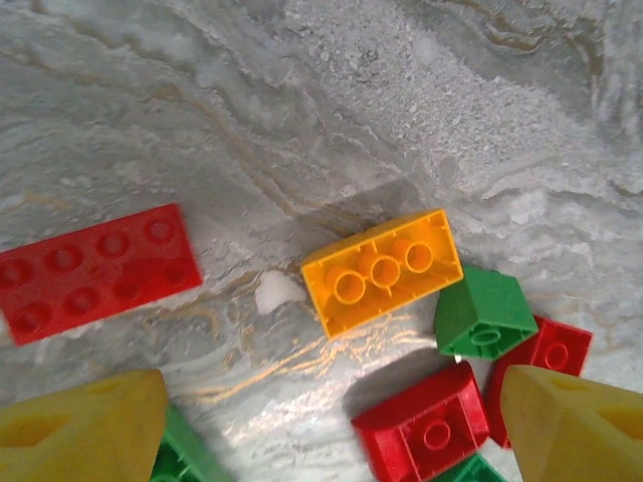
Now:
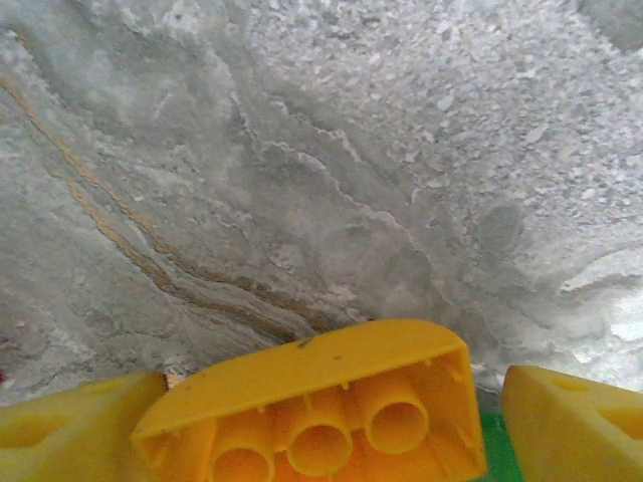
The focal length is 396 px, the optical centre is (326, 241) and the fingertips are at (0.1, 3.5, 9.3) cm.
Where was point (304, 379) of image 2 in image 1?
[372, 235]
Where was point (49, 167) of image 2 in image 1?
[230, 153]
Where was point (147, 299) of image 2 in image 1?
[279, 220]
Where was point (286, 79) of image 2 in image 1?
[340, 103]
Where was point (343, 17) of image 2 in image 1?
[363, 73]
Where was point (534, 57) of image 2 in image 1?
[449, 85]
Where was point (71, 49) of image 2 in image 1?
[242, 96]
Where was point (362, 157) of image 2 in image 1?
[378, 137]
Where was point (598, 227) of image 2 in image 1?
[494, 164]
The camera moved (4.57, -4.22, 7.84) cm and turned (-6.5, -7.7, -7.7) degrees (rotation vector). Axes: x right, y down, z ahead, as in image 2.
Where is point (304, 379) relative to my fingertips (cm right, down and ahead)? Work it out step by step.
Same point in image 1: (372, 235)
Lens distortion: small
Corrected for the turn = (372, 235) rotated by (6.5, 7.7, 7.7) degrees = (431, 199)
Shift in y = 199 − 379 = -180 px
Pixels from centre = 199 − 241 = -42 px
Depth = (focal length × move down − pixels from centre × move ahead) ÷ shift = (396 × (-4.22) − (-42) × 7.84) ÷ (-180) = (-1671.12 − (-329.28)) ÷ (-180) = -1341.84 ÷ (-180) = 7.5 cm
Right of the camera = (x − centre x) × depth ÷ focal length = (304 − 326) × 7.5 ÷ 396 = -0.4 cm
Down from the camera = (y − centre y) × depth ÷ focal length = (379 − 241) × 7.5 ÷ 396 = 2.6 cm
Offset = (right, down, depth) − fingertips = (-0.4, 2.6, 7.5) − (0.1, 3.5, 9.3) = (-0.5, -0.9, -1.8) cm
If I closed now, would that point be between the fingertips? maybe
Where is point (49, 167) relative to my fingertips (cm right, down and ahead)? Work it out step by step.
Same point in image 1: (230, 153)
Lens distortion: small
Corrected for the turn = (230, 153) rotated by (6.5, 7.7, 7.7) degrees = (298, 98)
Shift in x = 298 − 49 = 249 px
Pixels from centre = 298 − 326 = -28 px
Depth = (focal length × move right − pixels from centre × move ahead) ÷ shift = (396 × 4.57 − (-28) × 7.84) ÷ 249 = (1809.72 − (-219.52)) ÷ 249 = 2029.24 ÷ 249 = 8.1 cm
Right of the camera = (x − centre x) × depth ÷ focal length = (49 − 326) × 8.1 ÷ 396 = -5.7 cm
Down from the camera = (y − centre y) × depth ÷ focal length = (167 − 241) × 8.1 ÷ 396 = -1.5 cm
Offset = (right, down, depth) − fingertips = (-5.7, -1.5, 8.1) − (0.1, 3.5, 9.3) = (-5.8, -5.0, -1.2) cm
If I closed now, would that point be between the fingertips? no
